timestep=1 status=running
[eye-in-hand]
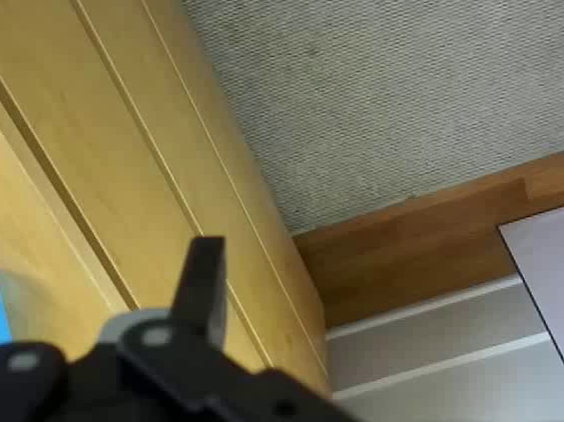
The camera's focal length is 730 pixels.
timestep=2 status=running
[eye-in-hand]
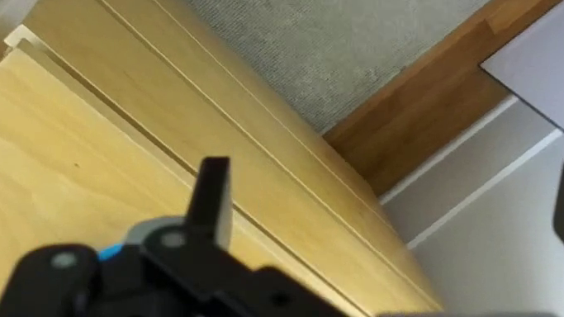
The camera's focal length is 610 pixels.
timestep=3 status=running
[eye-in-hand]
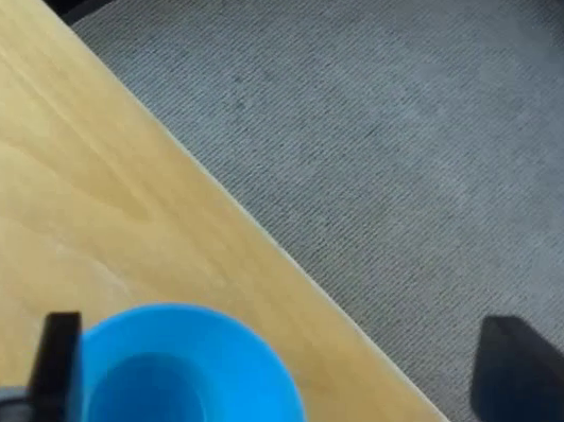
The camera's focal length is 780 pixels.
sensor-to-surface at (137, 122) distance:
0.31 m.
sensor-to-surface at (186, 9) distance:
1.14 m.
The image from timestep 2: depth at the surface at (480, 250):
1.07 m.
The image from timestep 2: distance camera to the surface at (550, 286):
0.95 m.
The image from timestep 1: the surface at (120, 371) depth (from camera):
0.11 m.
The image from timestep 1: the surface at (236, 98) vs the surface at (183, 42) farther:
The surface at (236, 98).
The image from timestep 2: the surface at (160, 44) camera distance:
0.73 m.
